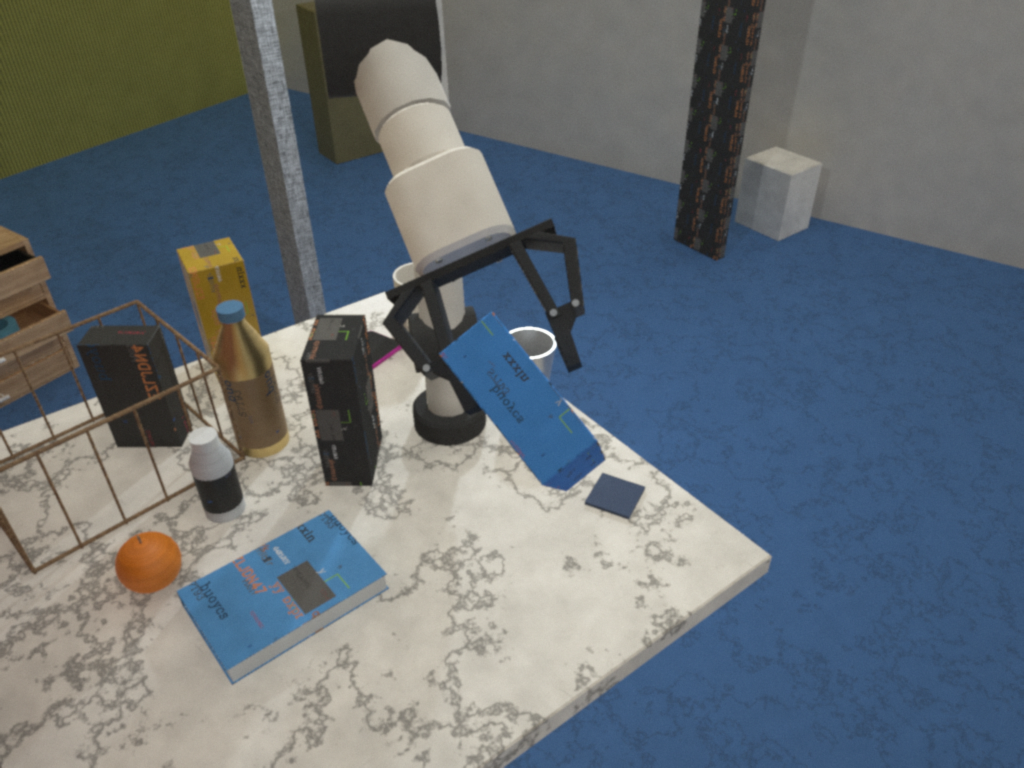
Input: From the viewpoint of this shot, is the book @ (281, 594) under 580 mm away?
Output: no
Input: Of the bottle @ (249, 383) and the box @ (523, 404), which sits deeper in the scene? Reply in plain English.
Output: Farther: the bottle
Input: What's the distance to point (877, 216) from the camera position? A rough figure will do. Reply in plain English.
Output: It's about 3144 mm away.
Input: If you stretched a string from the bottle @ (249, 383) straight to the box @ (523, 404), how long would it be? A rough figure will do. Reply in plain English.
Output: 619 mm or so.
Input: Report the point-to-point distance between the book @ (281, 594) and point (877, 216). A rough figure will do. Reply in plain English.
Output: About 2961 mm.
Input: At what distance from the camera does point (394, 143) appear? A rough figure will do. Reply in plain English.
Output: Point (394, 143) sits about 533 mm away.
